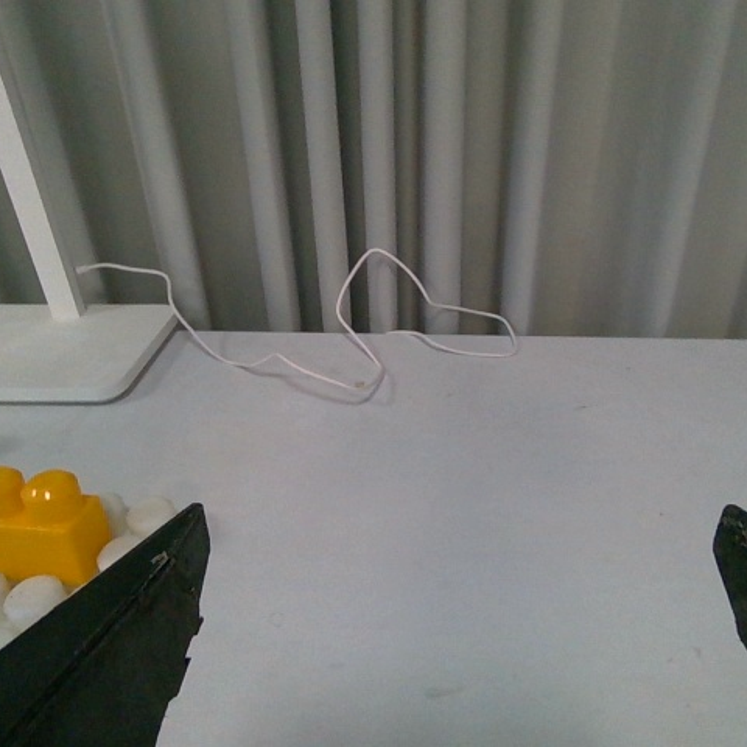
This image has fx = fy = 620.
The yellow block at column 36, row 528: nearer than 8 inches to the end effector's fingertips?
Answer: no
